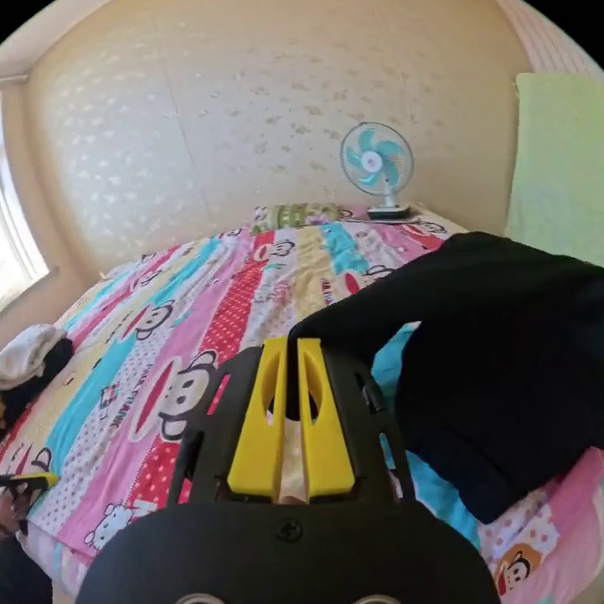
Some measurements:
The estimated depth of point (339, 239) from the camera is 884mm.
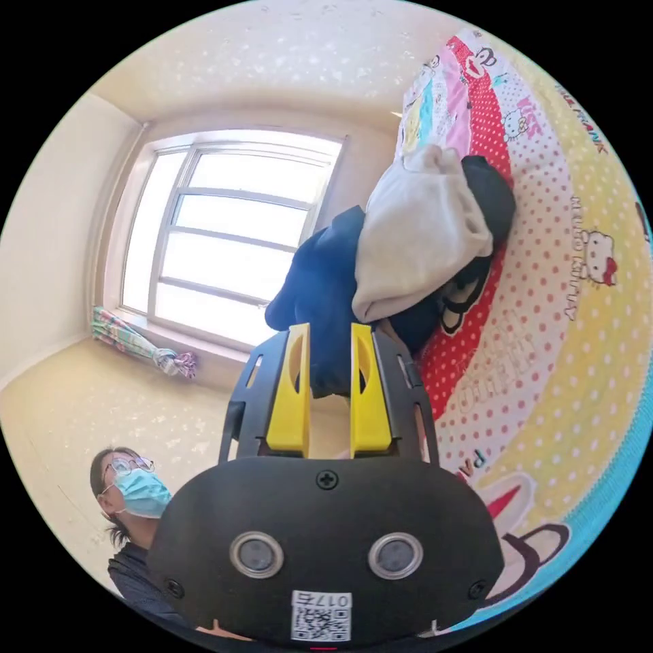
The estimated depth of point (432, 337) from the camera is 113mm.
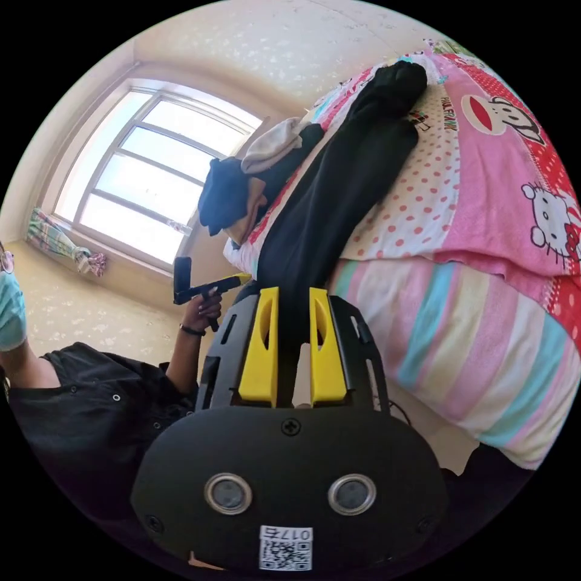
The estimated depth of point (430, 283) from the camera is 92mm.
